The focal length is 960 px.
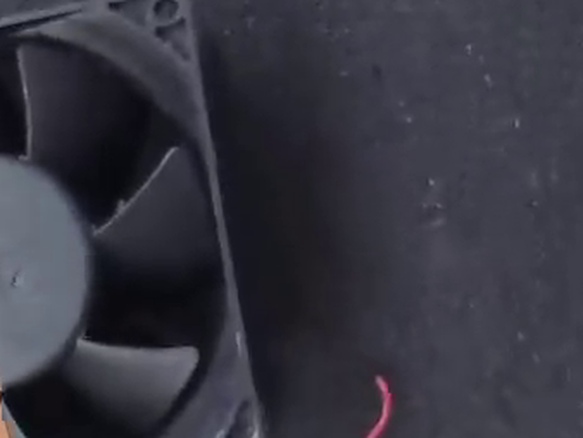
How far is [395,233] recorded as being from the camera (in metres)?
0.200

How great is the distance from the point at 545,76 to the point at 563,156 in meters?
0.018

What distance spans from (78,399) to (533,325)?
97 mm

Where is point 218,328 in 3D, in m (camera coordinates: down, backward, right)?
(0.020, -0.173, -0.013)

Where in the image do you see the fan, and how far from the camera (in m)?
[14,254], 0.168 m

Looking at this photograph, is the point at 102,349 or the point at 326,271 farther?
the point at 326,271

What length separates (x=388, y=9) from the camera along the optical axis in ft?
0.666

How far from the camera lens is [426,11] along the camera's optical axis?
8.00 inches

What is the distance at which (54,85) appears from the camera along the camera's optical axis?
6.81 inches

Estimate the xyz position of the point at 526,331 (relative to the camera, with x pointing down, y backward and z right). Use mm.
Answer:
(24, -199, 51)

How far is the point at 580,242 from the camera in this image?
20.1 centimetres

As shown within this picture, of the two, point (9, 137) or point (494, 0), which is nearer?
point (9, 137)

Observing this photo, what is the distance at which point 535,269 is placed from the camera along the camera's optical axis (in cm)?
20.0

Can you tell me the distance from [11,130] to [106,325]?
42 mm

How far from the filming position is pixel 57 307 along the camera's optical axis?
0.168 meters

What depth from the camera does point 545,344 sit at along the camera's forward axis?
0.654 feet

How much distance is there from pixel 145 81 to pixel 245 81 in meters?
0.032
